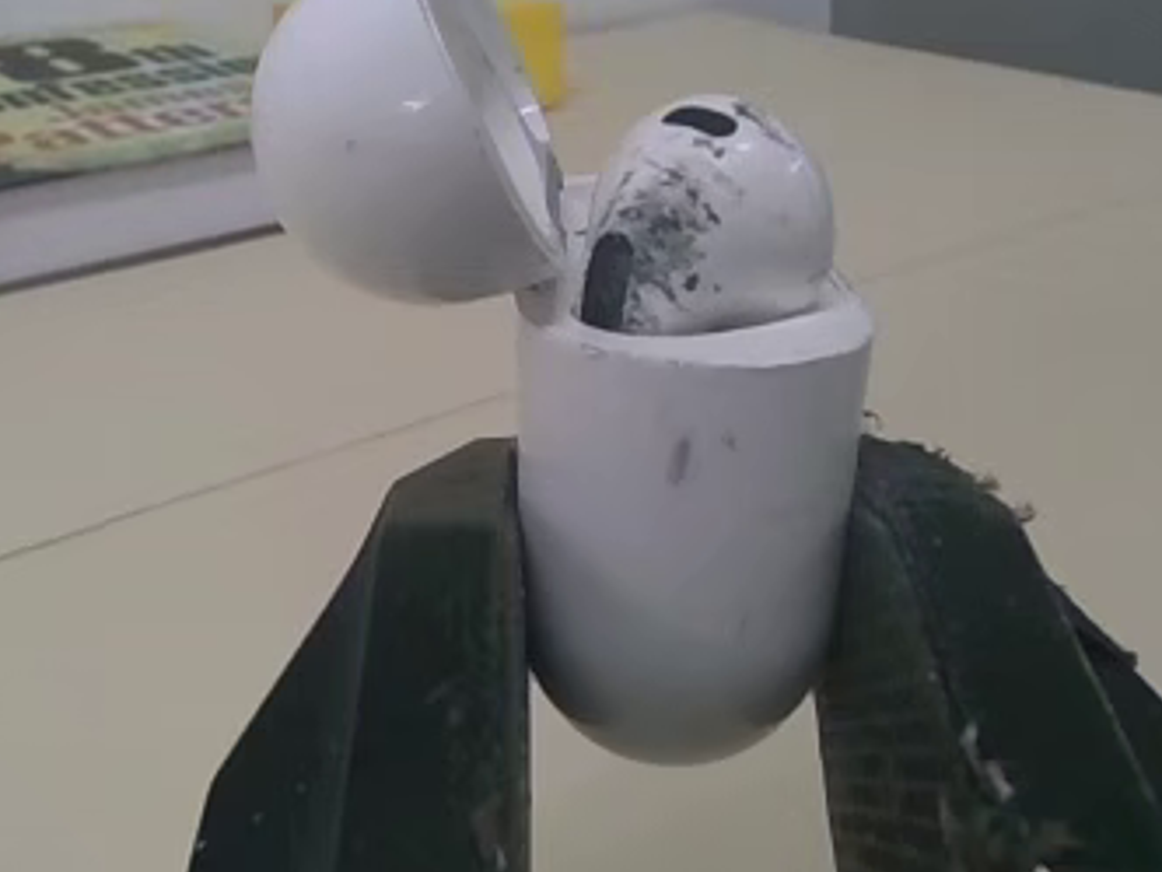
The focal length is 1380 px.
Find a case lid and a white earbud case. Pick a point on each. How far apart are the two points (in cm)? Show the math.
Case lid: pixel (404, 117), depth: about 7.1 cm
White earbud case: pixel (687, 527), depth: about 7.5 cm
Difference in the image plane: about 2.6 cm
Depth difference = 7.5 - 7.1 = 0.4 cm
Straight-line distance = sqrt(difference in the image plane^2 + depth difference^2) = sqrt(2.6^2 + 0.4^2) = 2.6 cm
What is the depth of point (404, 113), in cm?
7.1
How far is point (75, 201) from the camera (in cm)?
42.9
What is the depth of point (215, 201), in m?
0.460
